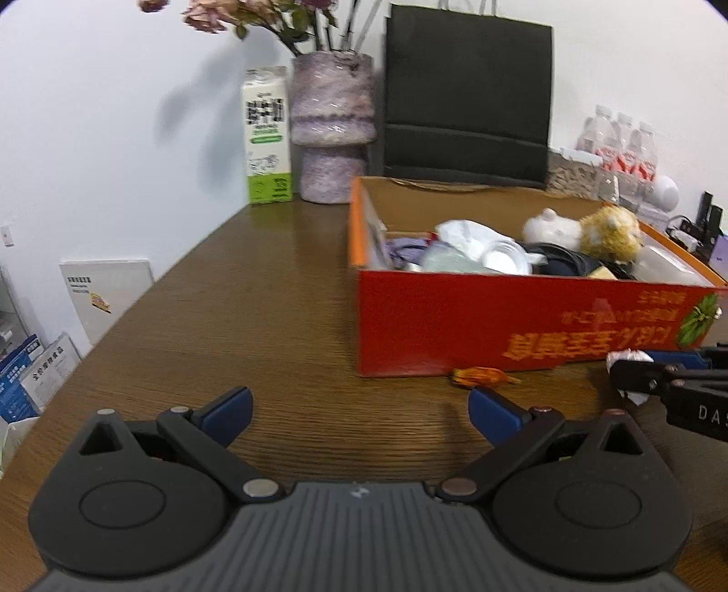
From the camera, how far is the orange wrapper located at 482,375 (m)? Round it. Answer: I'd say 0.18 m.
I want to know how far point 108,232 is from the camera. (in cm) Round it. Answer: Depth: 71 cm.
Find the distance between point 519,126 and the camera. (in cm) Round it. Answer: Looks like 42 cm.
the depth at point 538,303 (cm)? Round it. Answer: 17 cm, roughly.
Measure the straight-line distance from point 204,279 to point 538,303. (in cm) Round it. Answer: Around 29 cm, point to point.
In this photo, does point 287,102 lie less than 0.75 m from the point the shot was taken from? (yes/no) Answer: Yes.
